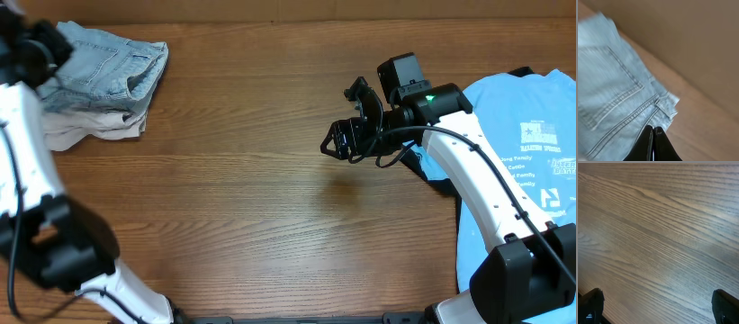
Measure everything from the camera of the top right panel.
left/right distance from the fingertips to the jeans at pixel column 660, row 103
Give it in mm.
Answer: right: 13
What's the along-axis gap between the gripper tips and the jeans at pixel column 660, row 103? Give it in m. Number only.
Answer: 0.189
